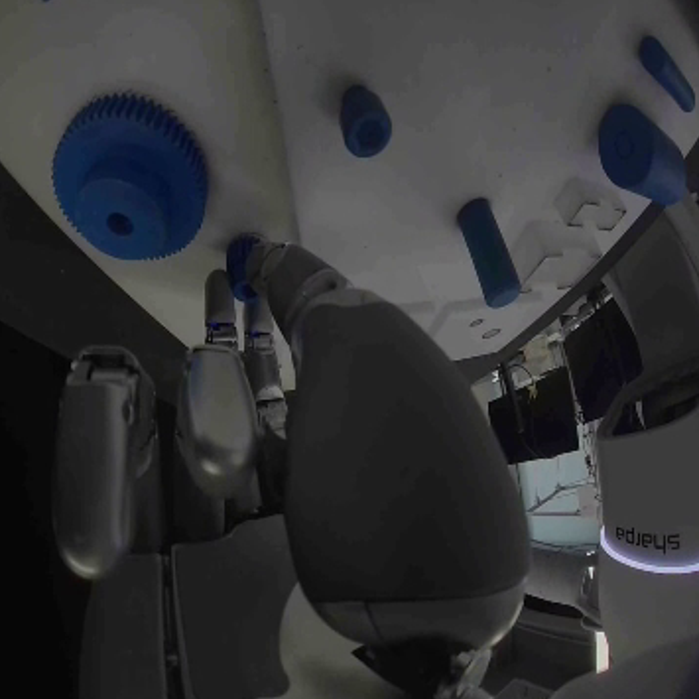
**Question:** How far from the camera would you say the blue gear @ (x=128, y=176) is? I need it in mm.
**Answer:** I'd say 56 millimeters.

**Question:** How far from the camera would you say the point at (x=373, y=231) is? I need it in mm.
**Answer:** I'd say 115 millimeters.

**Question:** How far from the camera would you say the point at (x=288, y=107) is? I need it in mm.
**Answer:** I'd say 62 millimeters.

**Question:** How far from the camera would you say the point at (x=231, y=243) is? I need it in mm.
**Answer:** I'd say 119 millimeters.

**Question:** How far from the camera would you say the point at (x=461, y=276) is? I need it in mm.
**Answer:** I'd say 184 millimeters.

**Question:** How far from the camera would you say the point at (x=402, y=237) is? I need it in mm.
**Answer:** I'd say 122 millimeters.

